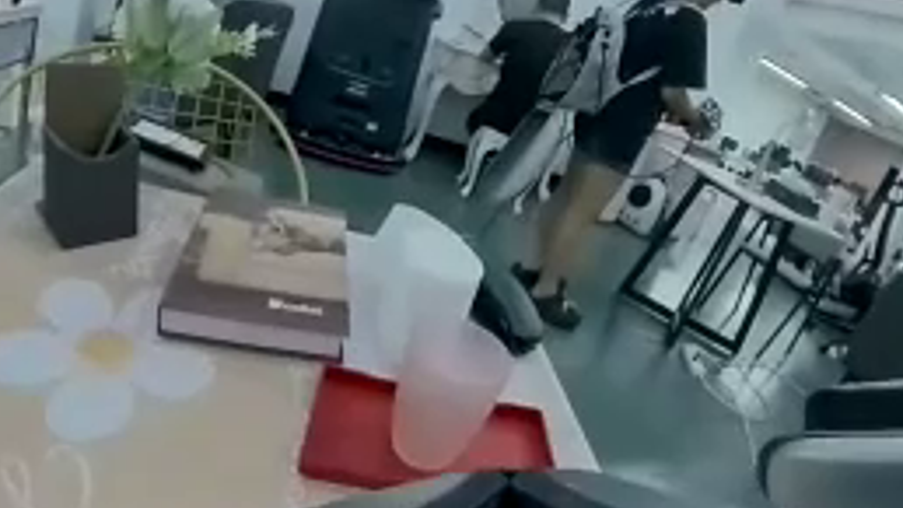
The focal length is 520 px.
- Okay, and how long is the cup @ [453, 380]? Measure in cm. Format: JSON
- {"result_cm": 10.9}
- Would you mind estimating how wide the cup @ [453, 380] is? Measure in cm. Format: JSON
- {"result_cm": 6.7}
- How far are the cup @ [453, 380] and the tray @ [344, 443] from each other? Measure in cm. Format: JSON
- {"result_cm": 9.7}
